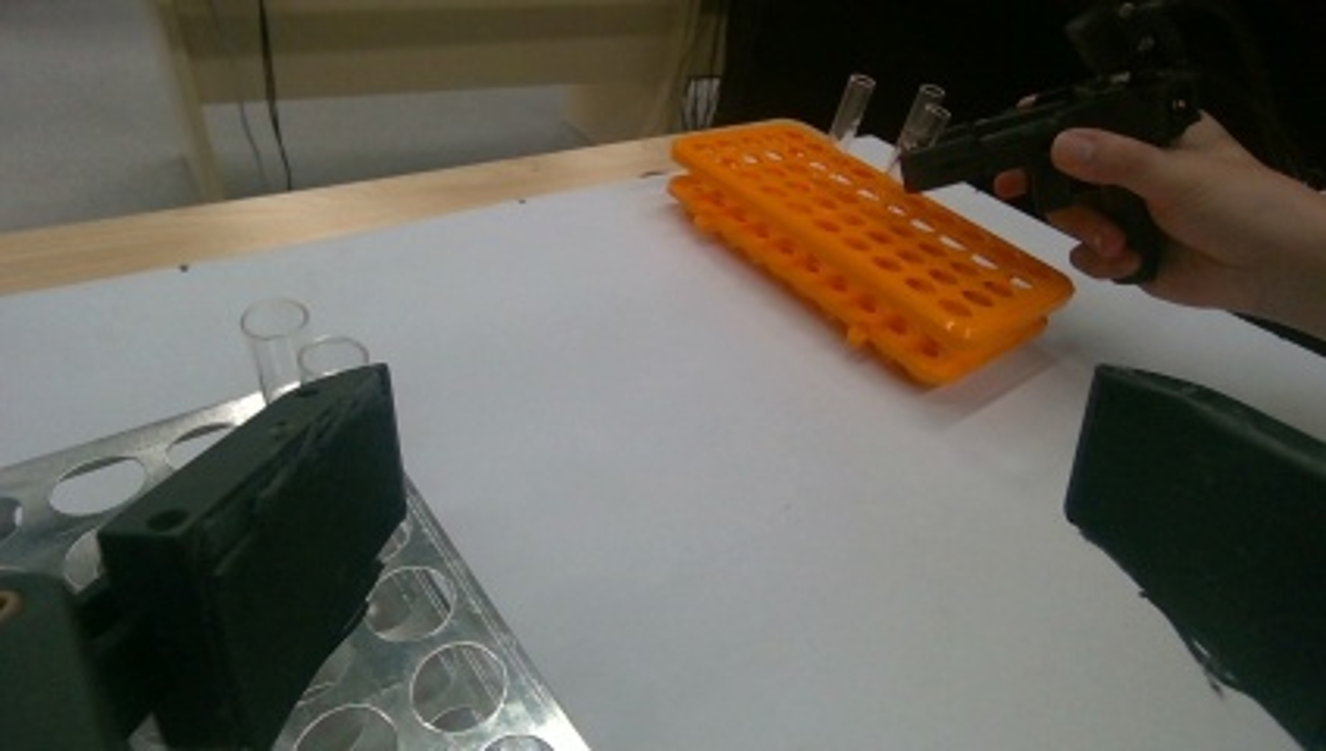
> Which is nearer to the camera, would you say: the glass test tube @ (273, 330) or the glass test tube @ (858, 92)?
the glass test tube @ (273, 330)
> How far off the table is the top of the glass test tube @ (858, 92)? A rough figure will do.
~11 cm
